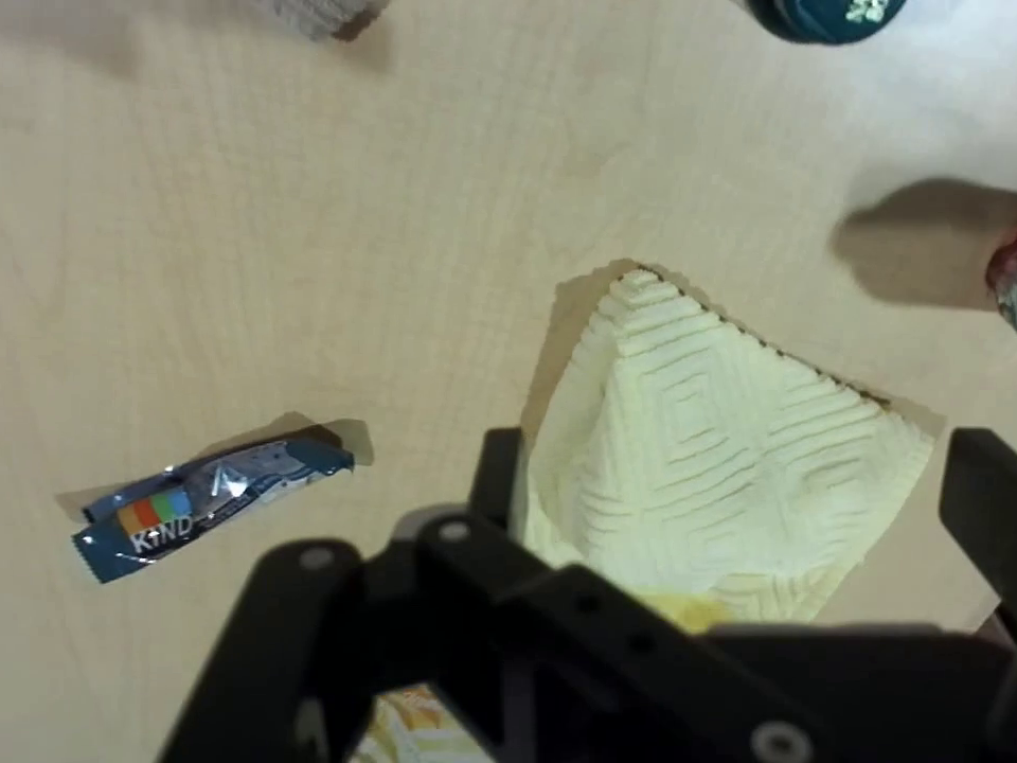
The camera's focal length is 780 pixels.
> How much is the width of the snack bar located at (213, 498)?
4.0cm
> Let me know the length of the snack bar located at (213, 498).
14.9cm
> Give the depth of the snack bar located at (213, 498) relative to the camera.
43.8cm
